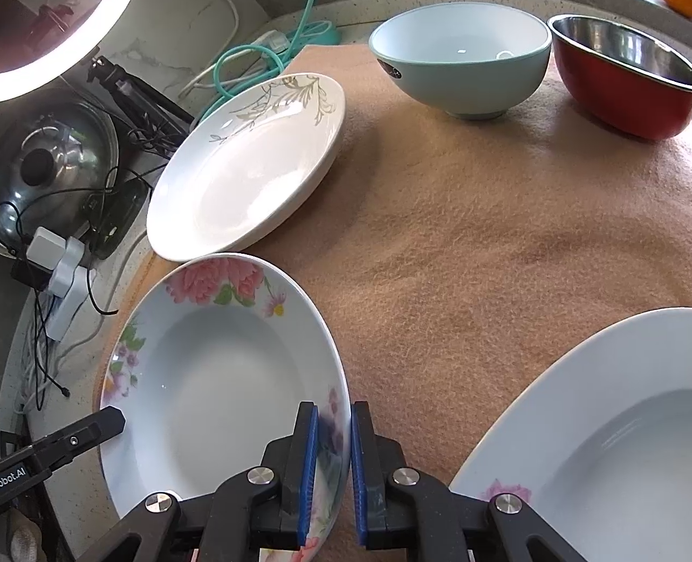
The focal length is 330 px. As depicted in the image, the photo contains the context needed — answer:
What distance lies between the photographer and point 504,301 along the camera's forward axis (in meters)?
0.134

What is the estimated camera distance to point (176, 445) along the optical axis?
0.530 ft

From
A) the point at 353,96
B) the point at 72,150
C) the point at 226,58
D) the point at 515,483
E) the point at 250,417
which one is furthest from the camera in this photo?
the point at 72,150

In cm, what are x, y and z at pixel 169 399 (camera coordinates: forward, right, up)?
(17.5, -10.9, -7.0)

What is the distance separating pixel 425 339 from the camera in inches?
5.56

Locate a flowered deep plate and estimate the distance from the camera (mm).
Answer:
(218, 376), 168 mm

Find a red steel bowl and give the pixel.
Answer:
[627,75]

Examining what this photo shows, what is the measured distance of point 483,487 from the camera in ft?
0.281

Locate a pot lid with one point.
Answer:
[40,166]

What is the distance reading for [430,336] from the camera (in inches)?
5.55

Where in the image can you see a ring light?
(34, 21)

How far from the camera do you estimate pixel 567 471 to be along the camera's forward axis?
3.21 inches

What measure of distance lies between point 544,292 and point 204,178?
266 mm

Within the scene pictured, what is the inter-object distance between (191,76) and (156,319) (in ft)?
1.445

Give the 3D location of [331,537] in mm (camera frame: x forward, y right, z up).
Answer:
(116, -5, -113)

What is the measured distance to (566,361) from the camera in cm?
9.0

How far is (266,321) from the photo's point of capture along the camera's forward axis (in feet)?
0.507

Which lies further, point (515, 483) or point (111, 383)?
point (111, 383)

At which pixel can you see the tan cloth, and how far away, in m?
(466, 231), 0.154 m

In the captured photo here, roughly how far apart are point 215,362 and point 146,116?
311mm

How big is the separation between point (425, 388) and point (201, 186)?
0.239 metres

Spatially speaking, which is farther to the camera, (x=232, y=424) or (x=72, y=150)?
(x=72, y=150)

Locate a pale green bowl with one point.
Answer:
(463, 59)
